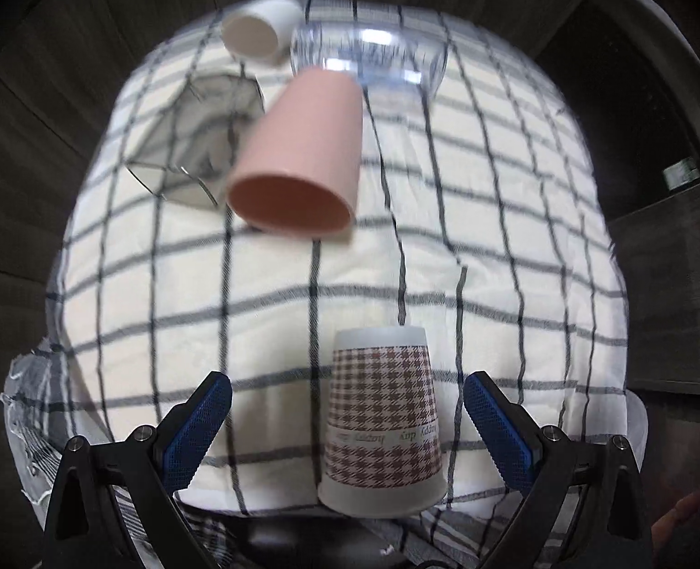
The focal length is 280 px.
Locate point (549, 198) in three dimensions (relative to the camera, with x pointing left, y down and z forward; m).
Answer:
(-0.187, -0.083, 0.209)

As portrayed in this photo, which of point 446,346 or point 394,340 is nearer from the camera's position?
point 394,340

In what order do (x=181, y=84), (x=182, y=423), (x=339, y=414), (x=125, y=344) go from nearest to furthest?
(x=182, y=423) < (x=339, y=414) < (x=125, y=344) < (x=181, y=84)

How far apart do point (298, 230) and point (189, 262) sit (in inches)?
2.99

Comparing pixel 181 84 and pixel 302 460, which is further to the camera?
pixel 181 84

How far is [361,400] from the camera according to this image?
12.0cm

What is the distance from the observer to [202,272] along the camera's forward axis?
16.4 cm

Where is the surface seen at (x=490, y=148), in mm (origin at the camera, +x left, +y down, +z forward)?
(-125, -123, 209)

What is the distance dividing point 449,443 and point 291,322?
136 millimetres

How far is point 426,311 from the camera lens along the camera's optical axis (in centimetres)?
17.6

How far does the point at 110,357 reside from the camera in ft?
0.473

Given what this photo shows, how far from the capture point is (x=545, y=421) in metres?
0.176

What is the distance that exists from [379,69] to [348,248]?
0.166m

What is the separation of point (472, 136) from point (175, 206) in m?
0.247

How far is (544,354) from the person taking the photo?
18.4cm

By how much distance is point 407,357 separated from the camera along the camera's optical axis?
0.412 ft

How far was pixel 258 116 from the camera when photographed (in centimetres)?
17.8

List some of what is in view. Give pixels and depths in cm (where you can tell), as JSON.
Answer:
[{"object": "white cup", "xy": [259, 31]}, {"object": "clear jar", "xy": [369, 56]}, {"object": "pink cup", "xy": [300, 162], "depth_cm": 11.2}, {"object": "checked cloth", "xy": [489, 258], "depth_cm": 19.0}, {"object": "smoky glass", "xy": [195, 139]}]
